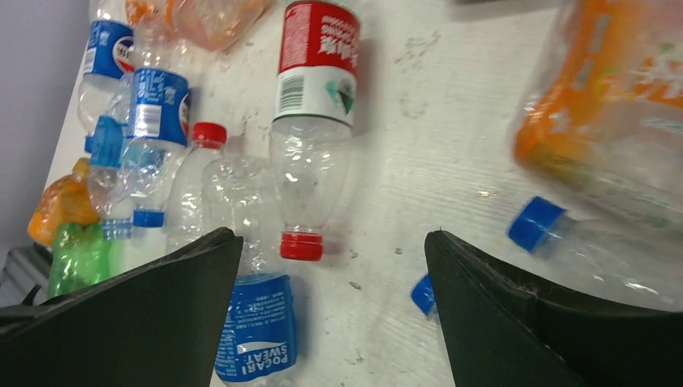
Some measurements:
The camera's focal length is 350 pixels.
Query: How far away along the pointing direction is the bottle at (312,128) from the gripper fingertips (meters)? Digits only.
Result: 0.113
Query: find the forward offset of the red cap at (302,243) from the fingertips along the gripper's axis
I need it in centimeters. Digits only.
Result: 5.2
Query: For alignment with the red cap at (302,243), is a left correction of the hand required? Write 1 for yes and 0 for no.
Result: 1
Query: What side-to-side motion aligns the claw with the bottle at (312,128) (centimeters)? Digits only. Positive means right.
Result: -1.6
